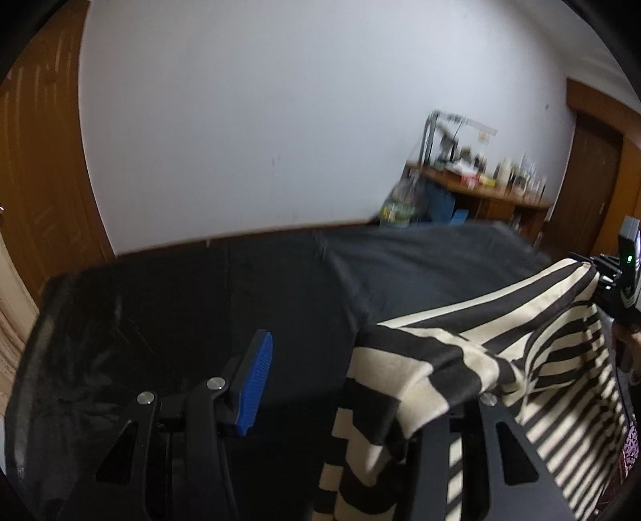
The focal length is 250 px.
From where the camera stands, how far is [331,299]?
367 millimetres

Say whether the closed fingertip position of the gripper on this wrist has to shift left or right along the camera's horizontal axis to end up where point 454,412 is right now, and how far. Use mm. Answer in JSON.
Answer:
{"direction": "right", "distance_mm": 48}

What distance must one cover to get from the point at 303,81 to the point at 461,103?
4.064ft

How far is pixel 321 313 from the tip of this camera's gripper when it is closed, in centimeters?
21.5

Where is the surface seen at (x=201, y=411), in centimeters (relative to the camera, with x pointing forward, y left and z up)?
(6.2, 3.5, -4.3)

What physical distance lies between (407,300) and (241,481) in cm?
33.1

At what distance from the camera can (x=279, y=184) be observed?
1448mm

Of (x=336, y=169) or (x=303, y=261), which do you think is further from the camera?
(x=336, y=169)

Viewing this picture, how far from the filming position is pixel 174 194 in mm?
1269

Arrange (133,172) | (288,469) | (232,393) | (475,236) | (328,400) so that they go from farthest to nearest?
(133,172) → (475,236) → (328,400) → (288,469) → (232,393)

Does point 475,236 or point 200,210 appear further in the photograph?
point 200,210

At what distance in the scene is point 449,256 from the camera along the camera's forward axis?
1.535ft

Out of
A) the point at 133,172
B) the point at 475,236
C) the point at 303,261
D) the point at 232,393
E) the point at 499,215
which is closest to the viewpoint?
the point at 232,393

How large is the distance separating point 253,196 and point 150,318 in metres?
1.271

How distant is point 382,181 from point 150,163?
152.6 centimetres

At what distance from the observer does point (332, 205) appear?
1644 mm

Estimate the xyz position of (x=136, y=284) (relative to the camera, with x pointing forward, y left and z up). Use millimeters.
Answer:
(361, 323, -18)

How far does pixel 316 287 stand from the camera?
385mm

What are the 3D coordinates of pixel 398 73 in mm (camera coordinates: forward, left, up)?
(1130, -531, 1293)

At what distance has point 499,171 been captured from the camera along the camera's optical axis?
171.9 cm

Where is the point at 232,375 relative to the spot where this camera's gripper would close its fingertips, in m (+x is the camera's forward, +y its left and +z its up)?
(-0.045, 0.031, -0.004)

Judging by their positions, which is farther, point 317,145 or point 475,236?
point 317,145

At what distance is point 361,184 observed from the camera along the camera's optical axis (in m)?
1.592

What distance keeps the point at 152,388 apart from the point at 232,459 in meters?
0.131

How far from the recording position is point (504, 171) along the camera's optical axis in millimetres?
1677

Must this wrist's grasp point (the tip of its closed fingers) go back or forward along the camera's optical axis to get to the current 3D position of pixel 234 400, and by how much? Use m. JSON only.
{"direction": "back", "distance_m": 0.058}

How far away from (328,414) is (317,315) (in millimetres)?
145
